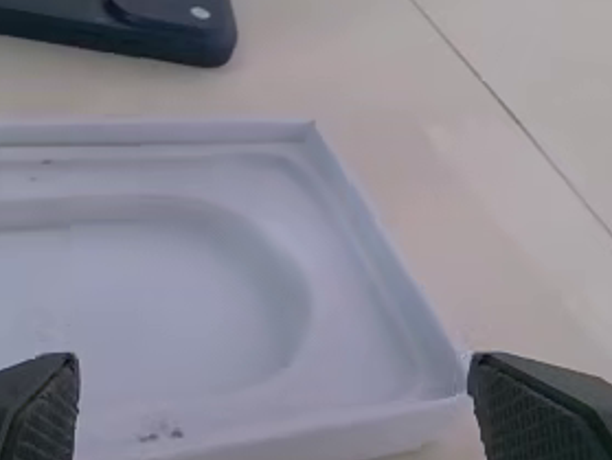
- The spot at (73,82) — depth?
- 0.250 m
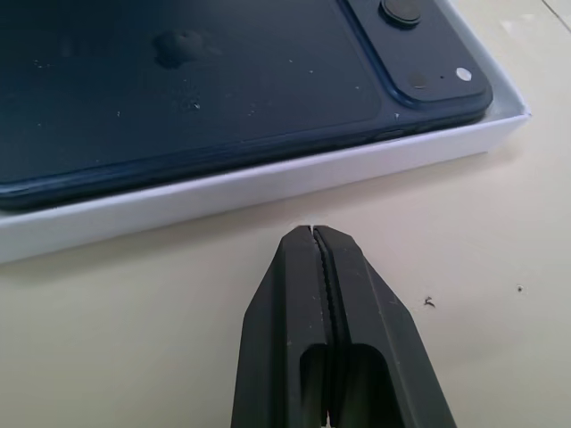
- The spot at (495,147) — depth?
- 0.135 m
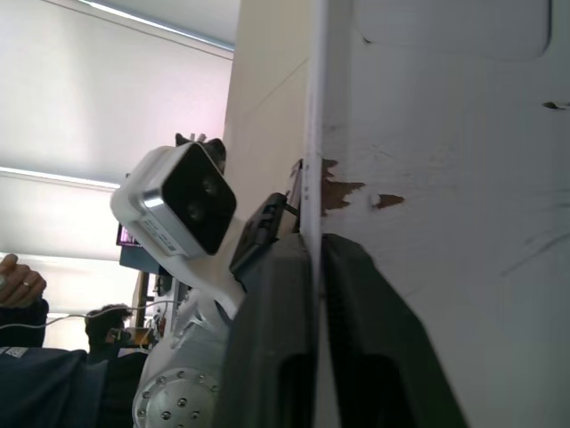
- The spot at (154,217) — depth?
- 0.145 m
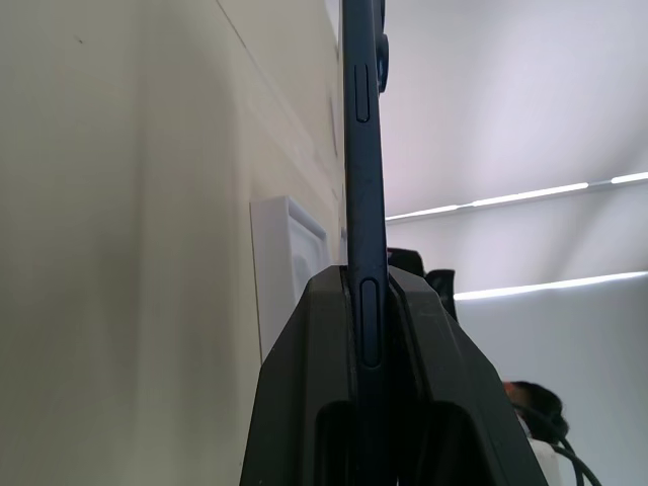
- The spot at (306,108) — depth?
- 0.400 m
